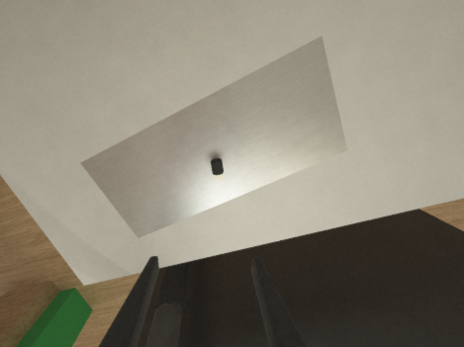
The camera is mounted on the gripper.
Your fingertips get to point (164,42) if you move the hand 7.5 cm to the left, 19.4 cm up and 30.2 cm forward.
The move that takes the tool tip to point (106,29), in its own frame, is 17.4 cm to the left, 21.3 cm up and 30.4 cm forward.
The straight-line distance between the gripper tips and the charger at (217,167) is 27.4 cm.
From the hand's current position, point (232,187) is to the right.
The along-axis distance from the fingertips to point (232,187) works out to 29.5 cm.
